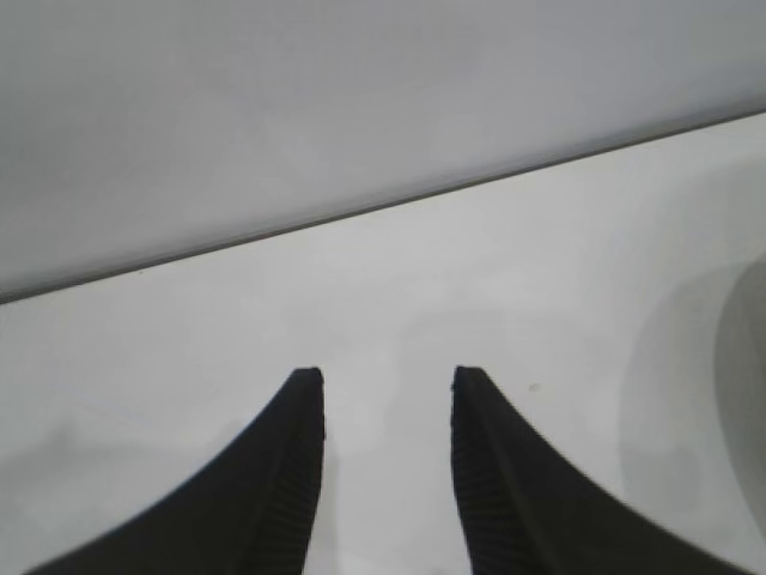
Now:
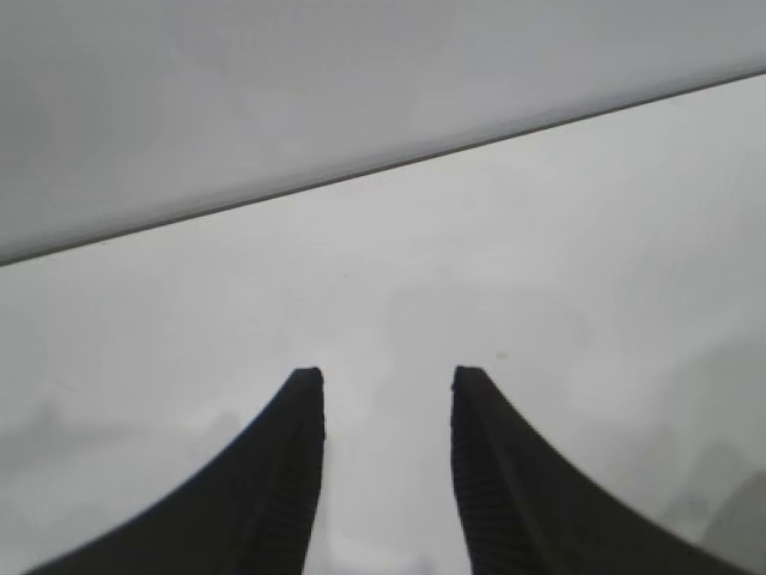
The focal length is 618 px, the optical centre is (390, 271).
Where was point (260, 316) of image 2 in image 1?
[277, 351]
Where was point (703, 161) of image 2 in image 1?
[729, 194]
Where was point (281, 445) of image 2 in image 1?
on the gripper
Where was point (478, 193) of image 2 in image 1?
[499, 226]
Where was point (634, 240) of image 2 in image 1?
[661, 274]
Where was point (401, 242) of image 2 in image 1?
[421, 275]
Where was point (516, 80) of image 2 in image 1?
[538, 113]
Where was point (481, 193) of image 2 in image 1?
[503, 226]
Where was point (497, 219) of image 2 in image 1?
[519, 253]
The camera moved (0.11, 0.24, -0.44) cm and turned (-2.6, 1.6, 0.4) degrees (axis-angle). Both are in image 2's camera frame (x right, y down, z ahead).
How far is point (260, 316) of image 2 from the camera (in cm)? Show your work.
In image 1: (277, 351)
Lens distortion: small
Without the rotation = (277, 351) rotated by (2.6, -1.6, -0.4) degrees = (260, 324)
Parallax in y = 324 − 316 = 8 px, too small to triangulate
Depth ≈ 25.8 cm
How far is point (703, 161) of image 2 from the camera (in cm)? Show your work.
In image 1: (729, 194)
Lens distortion: small
Without the rotation = (729, 194) rotated by (2.6, -1.6, -0.4) degrees = (708, 164)
Parallax in x = 708 − 703 = 5 px, too small to triangulate
Depth ≈ 37.4 cm
